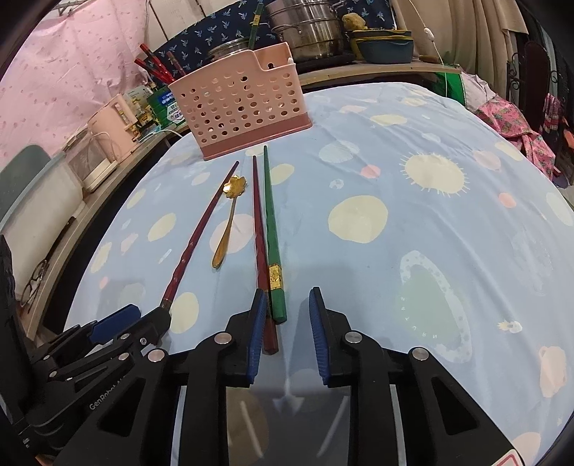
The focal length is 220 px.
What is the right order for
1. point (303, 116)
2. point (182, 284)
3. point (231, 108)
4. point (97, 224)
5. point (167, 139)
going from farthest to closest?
1. point (167, 139)
2. point (97, 224)
3. point (303, 116)
4. point (231, 108)
5. point (182, 284)

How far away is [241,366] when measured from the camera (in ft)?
0.217

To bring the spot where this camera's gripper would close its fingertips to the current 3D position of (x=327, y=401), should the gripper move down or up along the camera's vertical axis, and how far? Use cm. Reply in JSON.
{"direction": "down", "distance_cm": 4.3}

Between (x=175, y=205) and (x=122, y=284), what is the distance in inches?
4.84

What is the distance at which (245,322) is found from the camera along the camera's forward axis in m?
0.090

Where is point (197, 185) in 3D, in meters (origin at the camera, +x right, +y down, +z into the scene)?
(-0.123, -0.075, 0.277)

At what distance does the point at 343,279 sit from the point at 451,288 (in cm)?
6.8

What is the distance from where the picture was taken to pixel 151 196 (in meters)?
0.318

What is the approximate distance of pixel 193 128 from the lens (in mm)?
292

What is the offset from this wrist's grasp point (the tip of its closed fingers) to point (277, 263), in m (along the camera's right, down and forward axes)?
(-0.009, -0.021, 0.019)

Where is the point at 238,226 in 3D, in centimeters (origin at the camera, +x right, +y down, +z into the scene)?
(-4.4, -1.3, 19.3)

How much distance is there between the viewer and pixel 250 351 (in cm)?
7.3

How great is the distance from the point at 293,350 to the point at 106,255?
0.317 metres

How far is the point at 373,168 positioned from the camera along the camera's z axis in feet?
0.624

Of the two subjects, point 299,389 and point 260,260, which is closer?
point 299,389

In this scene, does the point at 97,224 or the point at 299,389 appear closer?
the point at 299,389

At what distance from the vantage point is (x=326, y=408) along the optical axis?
0.085 m

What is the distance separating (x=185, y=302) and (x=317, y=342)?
116 millimetres

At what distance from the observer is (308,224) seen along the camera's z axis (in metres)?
0.169

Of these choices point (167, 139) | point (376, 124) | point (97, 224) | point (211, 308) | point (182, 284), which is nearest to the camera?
point (211, 308)

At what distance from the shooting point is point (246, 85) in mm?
251

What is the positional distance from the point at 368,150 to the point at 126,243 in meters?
0.328

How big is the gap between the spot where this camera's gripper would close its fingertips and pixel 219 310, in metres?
0.051

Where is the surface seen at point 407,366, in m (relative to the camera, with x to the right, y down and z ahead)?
(0.042, 0.045, 0.062)

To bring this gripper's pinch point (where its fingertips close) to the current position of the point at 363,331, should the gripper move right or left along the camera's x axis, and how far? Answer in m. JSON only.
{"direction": "right", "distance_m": 0.039}

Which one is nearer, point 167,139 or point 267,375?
point 267,375

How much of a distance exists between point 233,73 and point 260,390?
341 millimetres
